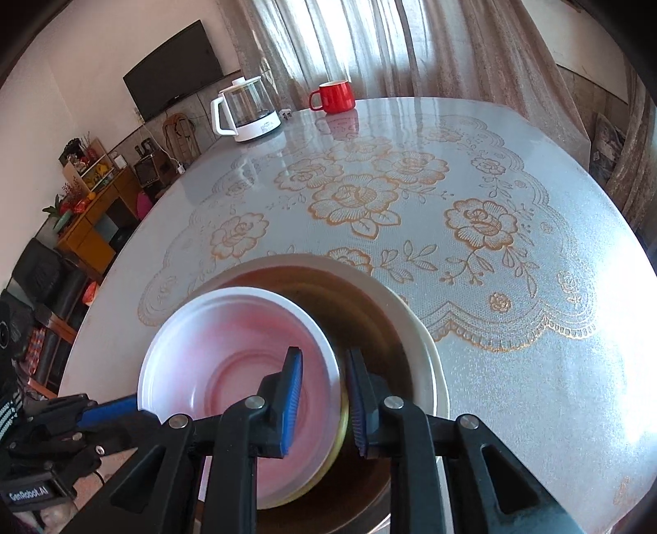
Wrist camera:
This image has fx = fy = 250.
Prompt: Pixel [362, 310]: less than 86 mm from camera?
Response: Nope

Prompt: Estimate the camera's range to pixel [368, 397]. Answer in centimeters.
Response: 8.0

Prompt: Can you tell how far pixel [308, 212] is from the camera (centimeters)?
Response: 30.2

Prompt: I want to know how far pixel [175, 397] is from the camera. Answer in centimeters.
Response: 12.6

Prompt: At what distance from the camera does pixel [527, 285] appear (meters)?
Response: 0.175

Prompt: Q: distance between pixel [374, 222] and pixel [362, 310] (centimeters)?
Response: 16.0

